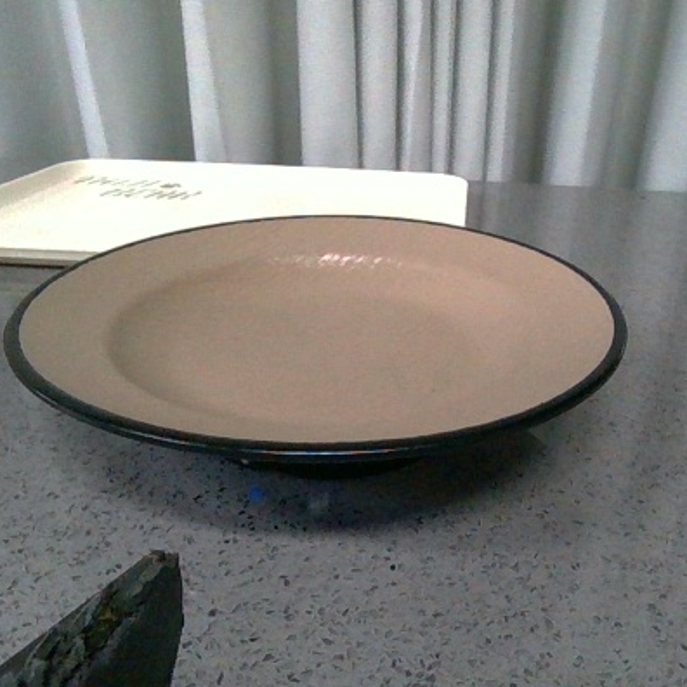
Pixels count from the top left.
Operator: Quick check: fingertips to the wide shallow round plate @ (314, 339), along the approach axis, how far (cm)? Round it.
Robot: 21 cm.
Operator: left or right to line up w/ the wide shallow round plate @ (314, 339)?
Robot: I'm going with left.
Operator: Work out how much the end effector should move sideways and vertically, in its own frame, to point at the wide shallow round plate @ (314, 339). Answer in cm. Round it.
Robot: Shift 4 cm to the left and 5 cm down.
